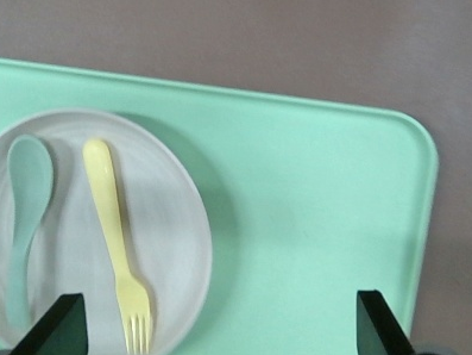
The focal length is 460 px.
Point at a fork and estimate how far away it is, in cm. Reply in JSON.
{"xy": [115, 238], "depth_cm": 34.4}
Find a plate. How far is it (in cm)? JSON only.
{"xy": [172, 238], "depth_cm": 34.2}
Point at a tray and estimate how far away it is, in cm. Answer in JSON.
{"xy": [322, 225], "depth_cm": 33.0}
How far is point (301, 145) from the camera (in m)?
0.329
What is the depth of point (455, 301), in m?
0.322
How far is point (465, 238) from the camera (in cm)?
31.9
